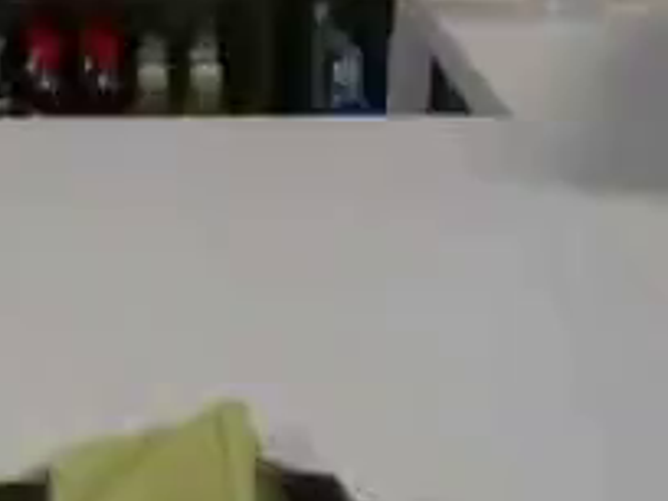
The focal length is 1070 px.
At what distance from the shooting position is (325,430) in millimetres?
398

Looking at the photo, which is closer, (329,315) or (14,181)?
(329,315)

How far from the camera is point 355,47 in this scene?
1348mm

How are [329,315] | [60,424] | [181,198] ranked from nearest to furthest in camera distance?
[60,424] → [329,315] → [181,198]

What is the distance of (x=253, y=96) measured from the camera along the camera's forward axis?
1.36 metres

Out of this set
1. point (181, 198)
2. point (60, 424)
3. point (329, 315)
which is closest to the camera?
point (60, 424)

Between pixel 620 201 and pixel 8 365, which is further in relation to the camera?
pixel 620 201

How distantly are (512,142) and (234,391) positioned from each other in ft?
1.00

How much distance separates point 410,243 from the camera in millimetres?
535

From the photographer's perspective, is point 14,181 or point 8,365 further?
point 14,181

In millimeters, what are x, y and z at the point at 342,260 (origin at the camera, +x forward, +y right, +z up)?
(512, 2, -5)

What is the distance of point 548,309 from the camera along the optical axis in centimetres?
49.0

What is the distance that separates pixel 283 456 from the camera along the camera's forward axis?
382mm

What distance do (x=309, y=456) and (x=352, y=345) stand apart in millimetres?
76

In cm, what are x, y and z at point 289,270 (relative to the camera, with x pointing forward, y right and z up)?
(50.2, -2.2, -0.9)

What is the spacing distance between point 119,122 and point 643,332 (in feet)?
1.06

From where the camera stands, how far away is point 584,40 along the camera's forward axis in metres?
0.85

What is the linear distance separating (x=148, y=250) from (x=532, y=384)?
0.609 ft

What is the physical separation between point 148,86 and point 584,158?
0.83 meters

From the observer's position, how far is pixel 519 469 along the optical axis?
0.39 metres

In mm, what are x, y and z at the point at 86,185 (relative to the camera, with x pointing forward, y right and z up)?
(564, -133, 35)

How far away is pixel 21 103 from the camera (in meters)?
1.34

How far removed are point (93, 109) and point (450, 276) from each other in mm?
943
